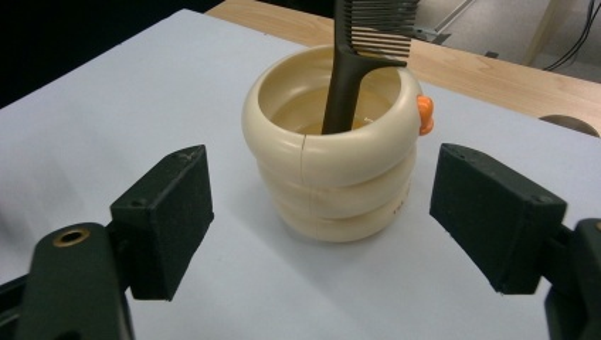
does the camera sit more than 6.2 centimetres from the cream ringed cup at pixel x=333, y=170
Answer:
yes
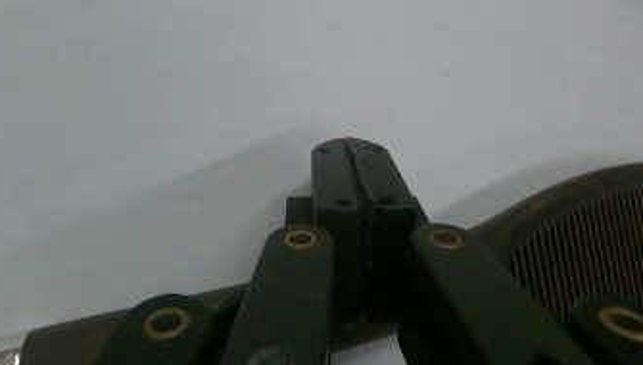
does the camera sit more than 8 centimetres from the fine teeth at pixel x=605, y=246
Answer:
yes
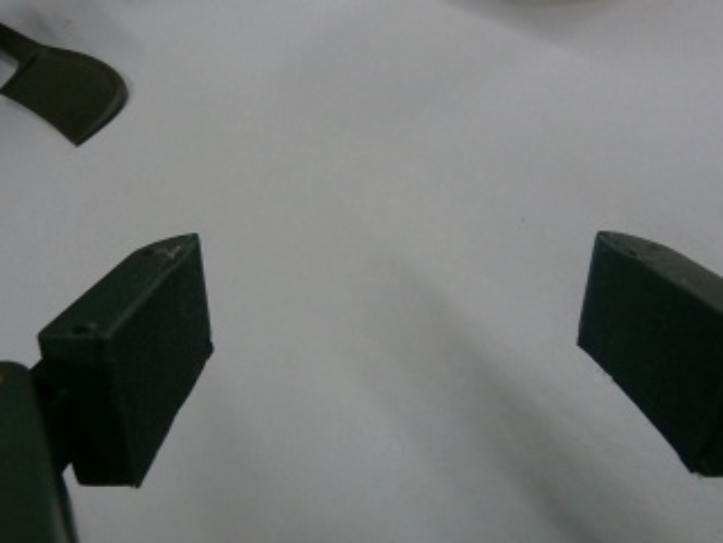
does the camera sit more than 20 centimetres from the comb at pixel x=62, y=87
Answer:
yes
